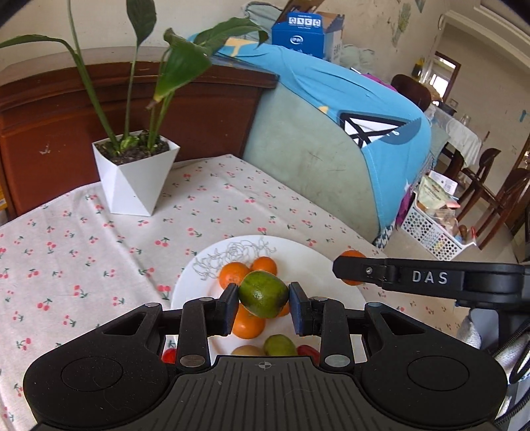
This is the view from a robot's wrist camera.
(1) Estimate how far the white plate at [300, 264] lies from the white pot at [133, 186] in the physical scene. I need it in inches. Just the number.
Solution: 8
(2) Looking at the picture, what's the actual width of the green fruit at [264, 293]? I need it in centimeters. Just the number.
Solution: 3
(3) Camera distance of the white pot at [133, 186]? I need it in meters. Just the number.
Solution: 0.24
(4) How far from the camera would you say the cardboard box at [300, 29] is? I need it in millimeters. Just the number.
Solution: 432
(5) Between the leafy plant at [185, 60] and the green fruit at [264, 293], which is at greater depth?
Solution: green fruit
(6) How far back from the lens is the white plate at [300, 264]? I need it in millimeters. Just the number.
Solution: 287
